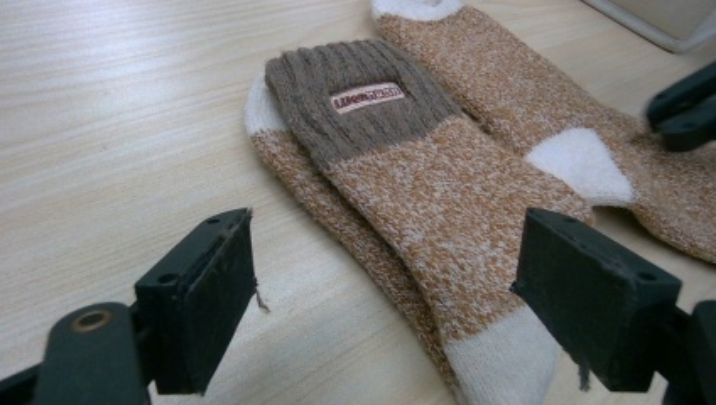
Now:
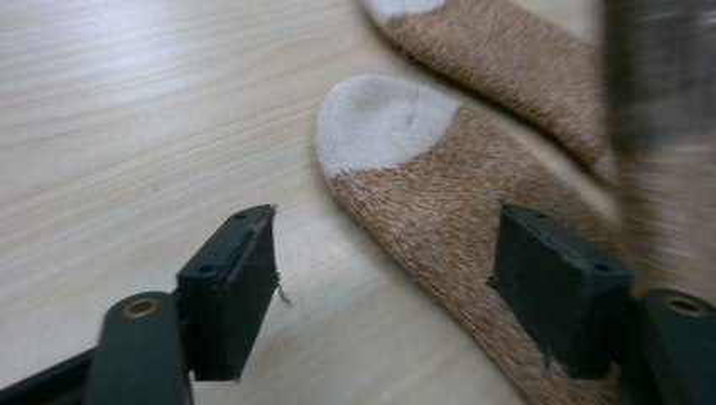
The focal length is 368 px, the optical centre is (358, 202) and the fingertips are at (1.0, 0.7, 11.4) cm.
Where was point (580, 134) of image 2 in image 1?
[510, 134]
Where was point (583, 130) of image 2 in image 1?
[513, 132]
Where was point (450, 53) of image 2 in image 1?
[421, 49]
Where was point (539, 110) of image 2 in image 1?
[482, 107]
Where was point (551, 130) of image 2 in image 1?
[488, 127]
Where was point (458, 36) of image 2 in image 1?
[439, 42]
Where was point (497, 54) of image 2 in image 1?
[466, 62]
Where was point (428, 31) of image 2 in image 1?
[410, 31]
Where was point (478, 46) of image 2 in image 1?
[452, 52]
